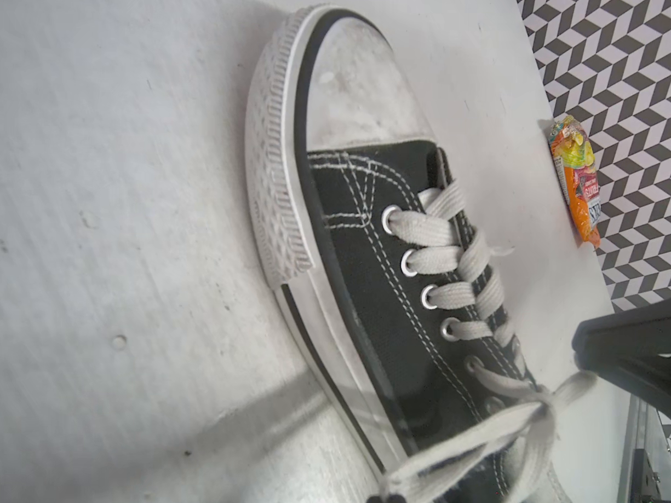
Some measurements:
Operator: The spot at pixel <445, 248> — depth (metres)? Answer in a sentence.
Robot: From where the picture was taken, the spot at pixel <445, 248> is about 0.140 metres away.
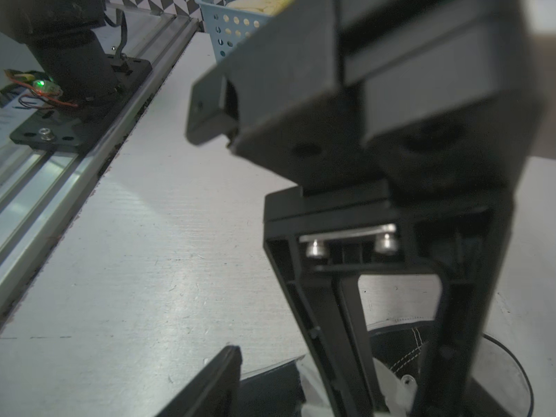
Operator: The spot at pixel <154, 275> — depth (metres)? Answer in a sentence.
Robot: From where the picture was taken, the spot at pixel <154, 275> is about 0.219 metres away.
